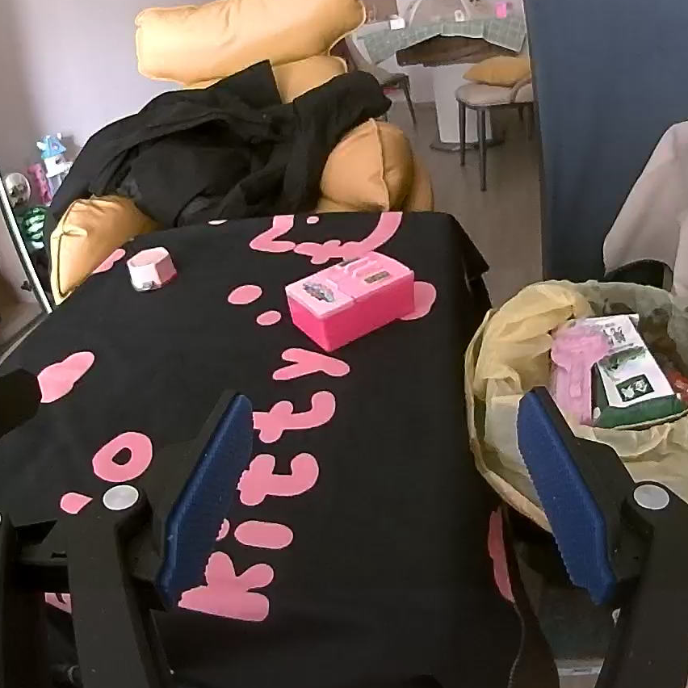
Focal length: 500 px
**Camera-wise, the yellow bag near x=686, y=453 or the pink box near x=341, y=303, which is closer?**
In this photo, of the yellow bag near x=686, y=453 and the pink box near x=341, y=303, the one closer to the camera is the yellow bag.

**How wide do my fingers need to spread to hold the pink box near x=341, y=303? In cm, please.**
Width-wise, the pink box near x=341, y=303 comes in at 7 cm.

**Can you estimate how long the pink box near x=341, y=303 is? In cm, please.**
Taking its longest dimension, the pink box near x=341, y=303 measures about 13 cm.

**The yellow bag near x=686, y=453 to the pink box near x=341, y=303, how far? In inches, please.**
Measured in 3D, the distance from the yellow bag near x=686, y=453 to the pink box near x=341, y=303 is 12 in.

